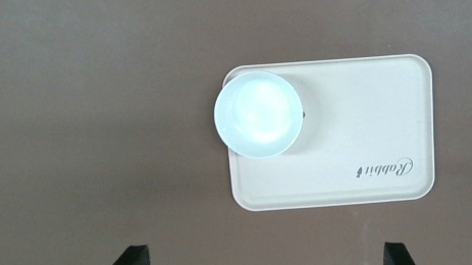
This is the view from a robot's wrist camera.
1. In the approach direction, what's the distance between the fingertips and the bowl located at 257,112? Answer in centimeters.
roughly 40.6 centimeters
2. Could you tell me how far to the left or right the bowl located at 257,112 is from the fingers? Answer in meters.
left 0.042 meters
